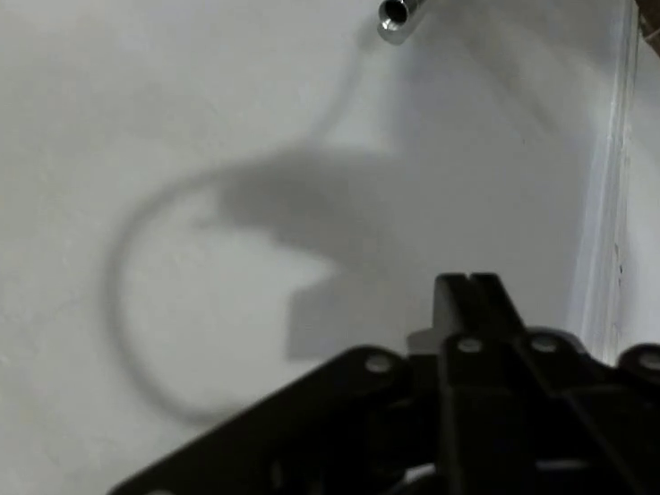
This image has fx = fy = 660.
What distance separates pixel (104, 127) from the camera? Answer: 311 millimetres
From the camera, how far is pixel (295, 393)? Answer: 111 millimetres
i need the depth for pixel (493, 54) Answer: 698 millimetres
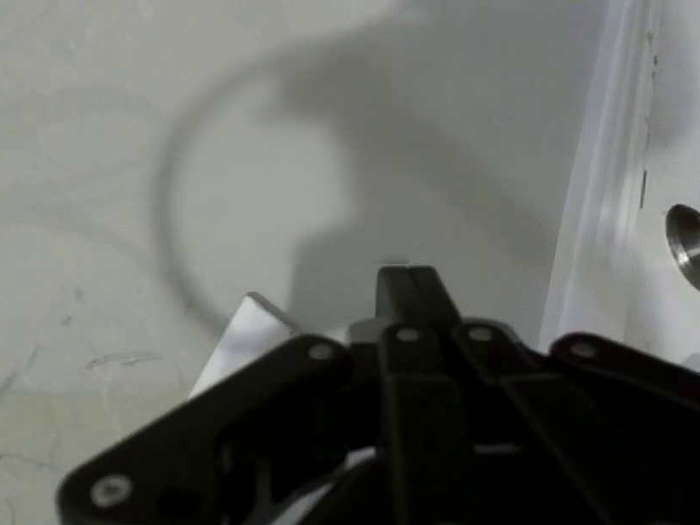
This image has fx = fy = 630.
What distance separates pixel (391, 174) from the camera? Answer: 313 millimetres
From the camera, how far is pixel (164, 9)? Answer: 271 millimetres
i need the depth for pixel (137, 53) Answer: 255 millimetres
